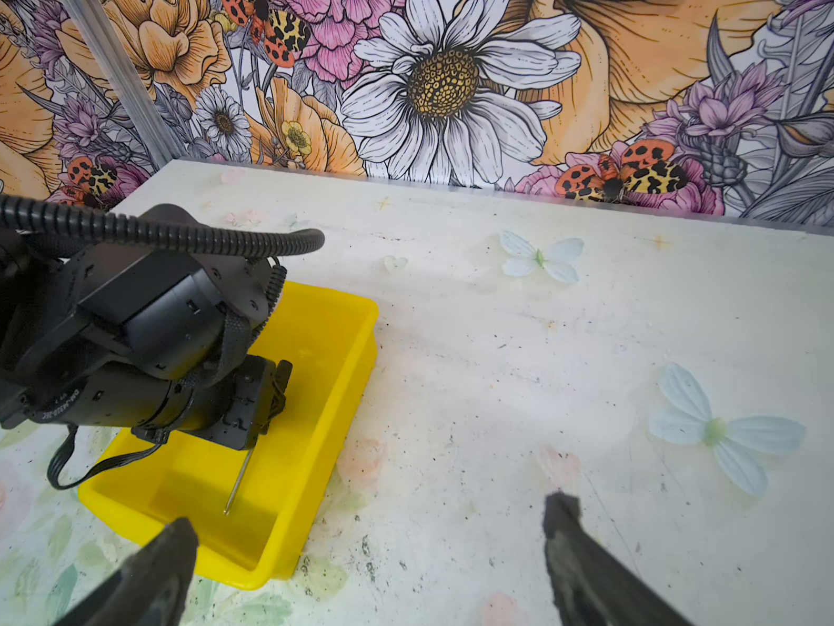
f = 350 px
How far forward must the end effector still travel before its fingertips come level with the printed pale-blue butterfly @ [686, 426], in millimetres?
181 millimetres
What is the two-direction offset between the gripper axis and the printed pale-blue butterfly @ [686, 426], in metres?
0.287 metres to the right; 0.125 metres down
